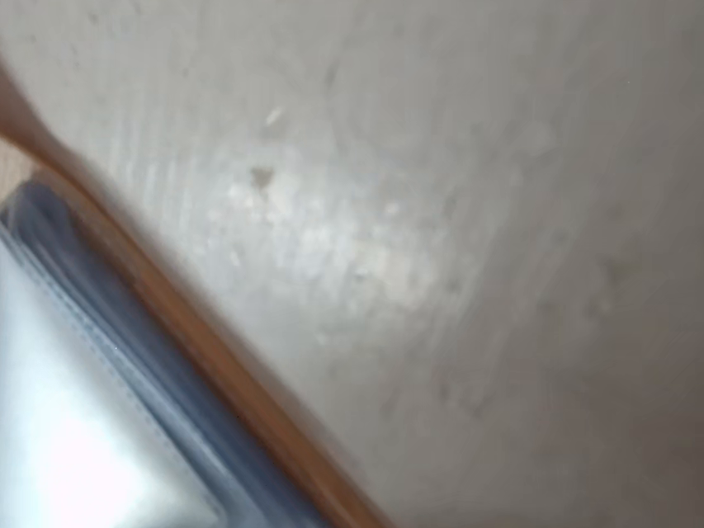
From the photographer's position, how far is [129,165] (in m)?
0.074

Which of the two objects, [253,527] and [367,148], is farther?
[253,527]

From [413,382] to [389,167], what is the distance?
2.5 cm

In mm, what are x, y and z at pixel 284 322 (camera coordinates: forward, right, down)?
(75, -9, 7)

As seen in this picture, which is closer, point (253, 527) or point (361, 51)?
point (361, 51)

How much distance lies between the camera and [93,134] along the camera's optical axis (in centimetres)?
7.4

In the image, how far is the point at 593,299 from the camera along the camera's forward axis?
59mm

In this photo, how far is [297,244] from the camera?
6.8cm

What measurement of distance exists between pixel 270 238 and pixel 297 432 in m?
0.029

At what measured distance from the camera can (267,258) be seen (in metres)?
0.071

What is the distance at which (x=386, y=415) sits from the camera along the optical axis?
0.074 m

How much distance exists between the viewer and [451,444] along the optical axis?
0.072 m

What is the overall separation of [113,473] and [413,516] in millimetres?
47

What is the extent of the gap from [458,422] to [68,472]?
6.5 centimetres

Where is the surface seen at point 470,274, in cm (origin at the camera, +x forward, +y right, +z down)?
(6.2, 1.1, 0.1)

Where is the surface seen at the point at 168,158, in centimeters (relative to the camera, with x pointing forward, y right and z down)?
(7.0, -2.4, -1.3)

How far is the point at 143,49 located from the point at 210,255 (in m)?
0.026

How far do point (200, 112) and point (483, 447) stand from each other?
4.9cm

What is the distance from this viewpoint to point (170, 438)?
0.266 ft

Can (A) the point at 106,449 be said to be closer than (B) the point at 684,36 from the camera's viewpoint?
No

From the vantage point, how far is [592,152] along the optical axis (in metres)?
0.054
